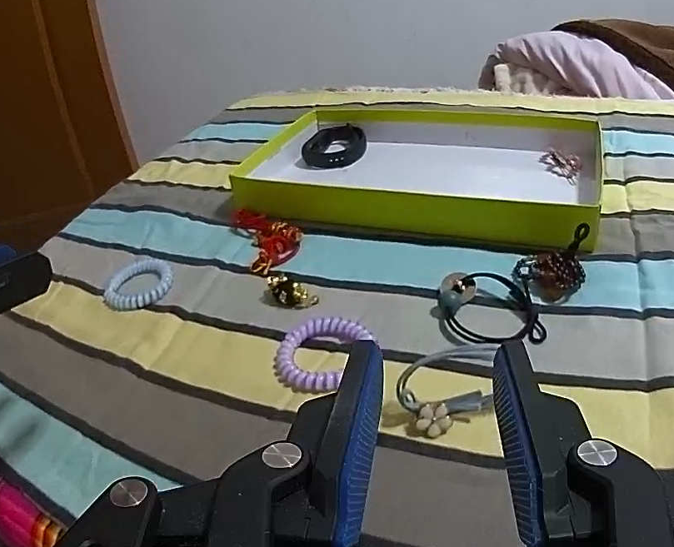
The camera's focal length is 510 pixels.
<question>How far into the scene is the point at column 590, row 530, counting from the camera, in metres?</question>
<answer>0.064 metres</answer>
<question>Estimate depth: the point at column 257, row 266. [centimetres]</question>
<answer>34.9 centimetres</answer>
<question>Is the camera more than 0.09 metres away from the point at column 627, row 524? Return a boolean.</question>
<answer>false</answer>
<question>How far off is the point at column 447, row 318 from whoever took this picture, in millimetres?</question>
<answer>279 millimetres</answer>
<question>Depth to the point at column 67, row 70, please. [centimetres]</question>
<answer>101.2 centimetres</answer>
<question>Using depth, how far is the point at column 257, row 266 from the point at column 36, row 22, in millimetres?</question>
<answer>1046 millimetres</answer>
